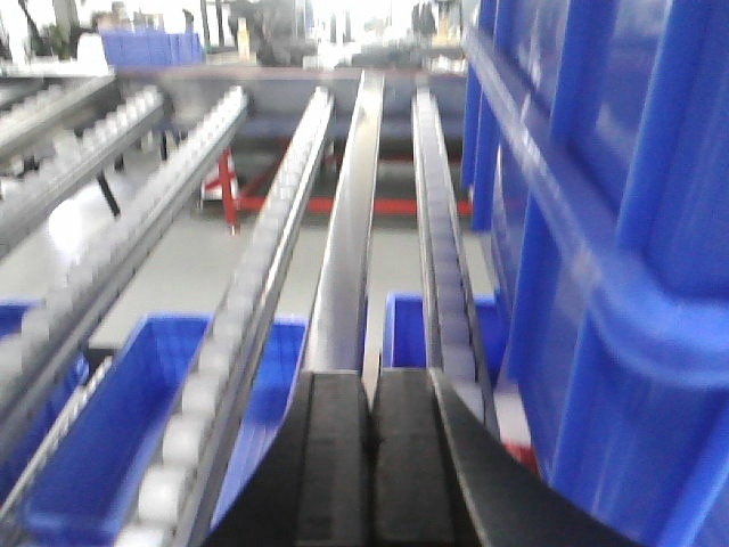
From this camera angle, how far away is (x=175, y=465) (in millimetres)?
316

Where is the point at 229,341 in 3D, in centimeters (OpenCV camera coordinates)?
(-9.7, 6.3, 40.9)

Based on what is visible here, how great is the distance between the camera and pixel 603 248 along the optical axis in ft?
0.637

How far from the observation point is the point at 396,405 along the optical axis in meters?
0.103

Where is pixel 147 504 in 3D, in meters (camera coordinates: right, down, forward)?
(-0.115, 0.133, 0.302)

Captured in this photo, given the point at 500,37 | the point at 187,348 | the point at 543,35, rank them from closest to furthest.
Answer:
the point at 543,35 → the point at 500,37 → the point at 187,348

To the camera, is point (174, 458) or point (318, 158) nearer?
point (174, 458)

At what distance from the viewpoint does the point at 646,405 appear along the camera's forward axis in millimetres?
199

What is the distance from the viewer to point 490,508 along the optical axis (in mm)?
70

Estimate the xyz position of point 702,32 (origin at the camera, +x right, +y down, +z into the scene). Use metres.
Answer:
(0.095, -0.063, 0.160)

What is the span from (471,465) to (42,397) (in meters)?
0.419

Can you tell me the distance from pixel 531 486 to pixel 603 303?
0.386 feet

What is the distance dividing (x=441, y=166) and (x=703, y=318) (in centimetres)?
54.6

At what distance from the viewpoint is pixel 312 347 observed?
351 mm

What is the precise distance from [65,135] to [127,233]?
429 millimetres

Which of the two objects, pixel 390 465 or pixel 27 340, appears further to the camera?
pixel 27 340

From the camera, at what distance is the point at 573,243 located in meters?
0.210

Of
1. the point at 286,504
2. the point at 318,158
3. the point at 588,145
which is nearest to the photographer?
the point at 286,504

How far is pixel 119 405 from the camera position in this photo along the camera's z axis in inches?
39.63

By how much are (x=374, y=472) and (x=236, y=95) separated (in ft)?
3.070

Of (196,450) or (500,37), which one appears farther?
(500,37)

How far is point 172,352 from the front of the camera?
1.147 m

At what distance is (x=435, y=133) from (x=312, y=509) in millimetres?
757
